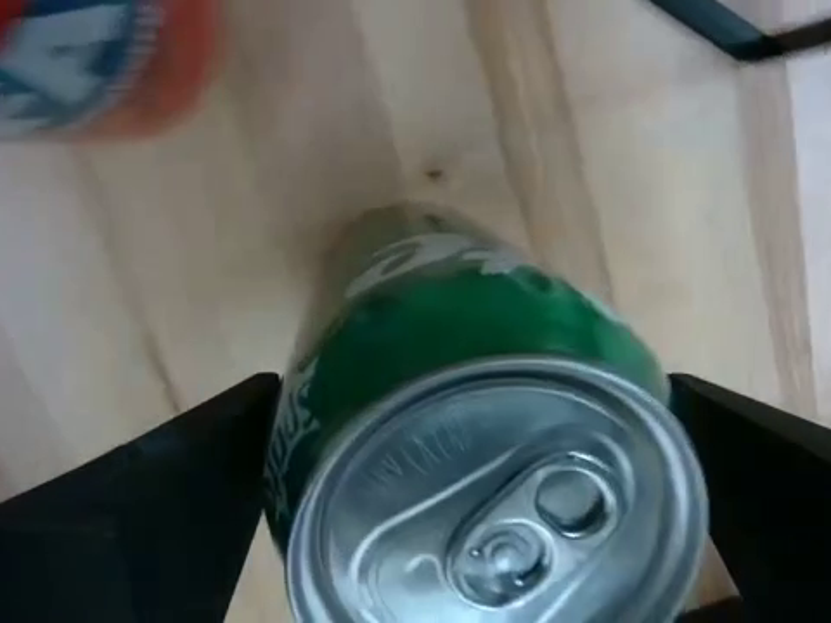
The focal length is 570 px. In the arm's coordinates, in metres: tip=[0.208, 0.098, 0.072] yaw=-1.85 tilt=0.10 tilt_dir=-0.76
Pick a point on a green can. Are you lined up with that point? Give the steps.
Green can: at (454, 329)
Spot straight below the gripper: (487, 401)
Offset right in the image ~ -0.010 m
Offset up in the image ~ 0.025 m
Image right, in the arm's axes = (cos(yaw), sin(yaw)) = (cos(-1.85), sin(-1.85)) = (-0.276, -0.961)
Image up, in the arm's axes = (-sin(yaw), cos(yaw)) = (0.961, -0.276)
Move = offset right * image right + offset up * image up = -0.010 * (-0.276, -0.961) + 0.025 * (0.961, -0.276) = (0.027, 0.003) m
Target = tip + move = (0.208, 0.098) + (0.027, 0.003) = (0.235, 0.101) m
Distance to move = sqrt(0.027**2 + 0.003**2) = 0.027 m
Lined up (within 0.02 m)? 0.027 >= 0.02, so no
